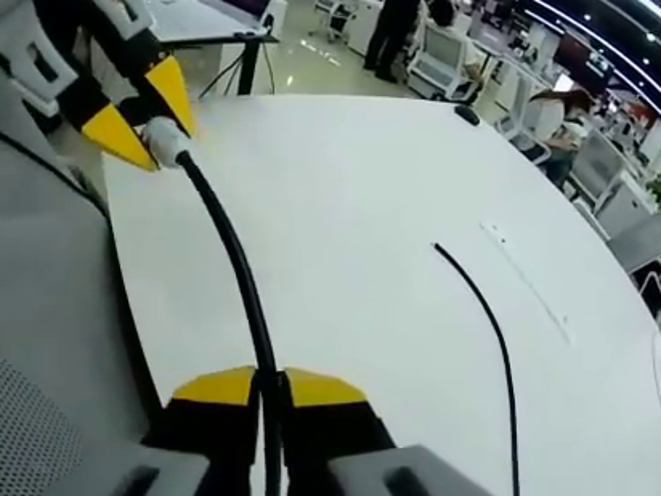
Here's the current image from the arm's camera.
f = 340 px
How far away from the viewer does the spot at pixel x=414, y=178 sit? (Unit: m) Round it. 0.61m
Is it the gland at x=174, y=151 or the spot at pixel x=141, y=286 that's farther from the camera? the spot at pixel x=141, y=286
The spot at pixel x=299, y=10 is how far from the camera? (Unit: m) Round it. 4.34m
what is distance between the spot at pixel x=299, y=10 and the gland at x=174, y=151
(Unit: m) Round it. 5.56m
